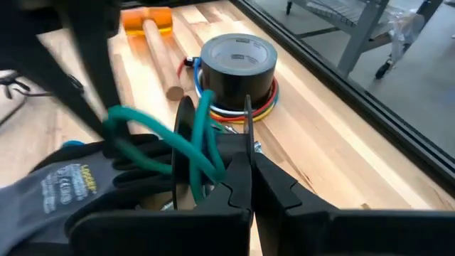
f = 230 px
I'd like to know the width of the spool at (x=239, y=56). Round it.
4 inches
What's the distance from my viewpoint to the spool at (x=239, y=56)? Round it.
13 inches
